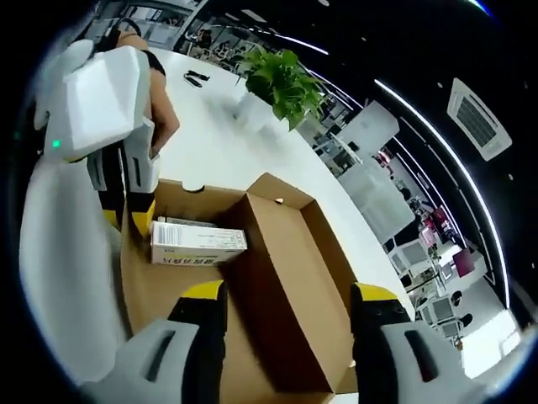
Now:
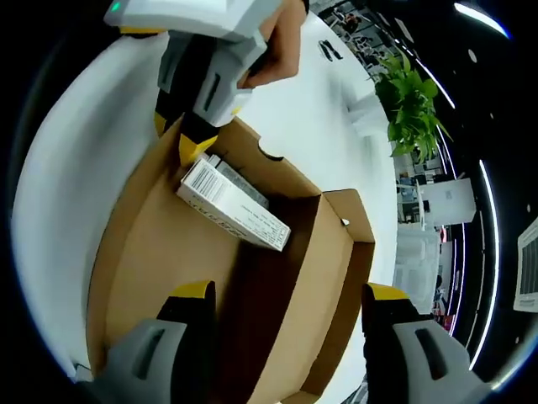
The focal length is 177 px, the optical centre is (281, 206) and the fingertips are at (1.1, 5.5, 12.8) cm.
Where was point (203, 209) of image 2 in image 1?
[177, 259]
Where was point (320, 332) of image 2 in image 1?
[329, 289]
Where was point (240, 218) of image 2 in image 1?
[203, 243]
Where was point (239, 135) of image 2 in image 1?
[167, 190]
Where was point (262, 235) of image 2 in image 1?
[226, 246]
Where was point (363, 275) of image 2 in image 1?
[324, 226]
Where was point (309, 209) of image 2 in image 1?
[245, 208]
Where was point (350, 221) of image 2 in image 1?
[284, 197]
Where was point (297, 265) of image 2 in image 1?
[264, 251]
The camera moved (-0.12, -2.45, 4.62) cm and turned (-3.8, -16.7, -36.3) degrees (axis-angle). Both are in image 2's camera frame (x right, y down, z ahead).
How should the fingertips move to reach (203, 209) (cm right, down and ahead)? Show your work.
In image 1: (177, 259)
Lens distortion: too large to triangulate
Estimated depth ≈ 16.5 cm
Right of the camera ≈ -7.8 cm
Down from the camera ≈ 0.3 cm
From the fingertips = (right, down, depth) - fingertips = (-7.8, 0.3, 16.5) - (1.1, 5.5, 12.8) = (-8.9, -5.2, 3.7) cm
Is that point where the fingertips would close? no
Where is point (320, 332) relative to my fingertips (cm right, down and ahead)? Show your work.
In image 1: (329, 289)
Lens distortion: too large to triangulate
Estimated depth ≈ 20.3 cm
Right of the camera ≈ 5.6 cm
Down from the camera ≈ 17.9 cm
From the fingertips = (right, down, depth) - fingertips = (5.6, 17.9, 20.3) - (1.1, 5.5, 12.8) = (4.5, 12.4, 7.5) cm
Is that point where the fingertips would close? no
